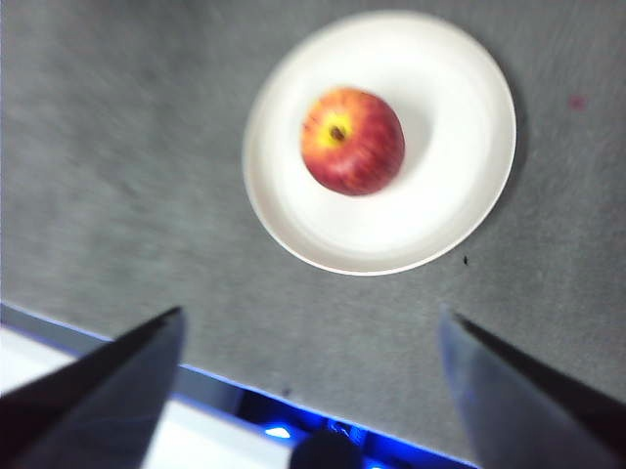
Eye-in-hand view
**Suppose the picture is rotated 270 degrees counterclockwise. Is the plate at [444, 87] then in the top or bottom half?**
Bottom.

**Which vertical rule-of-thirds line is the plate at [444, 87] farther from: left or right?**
Left.

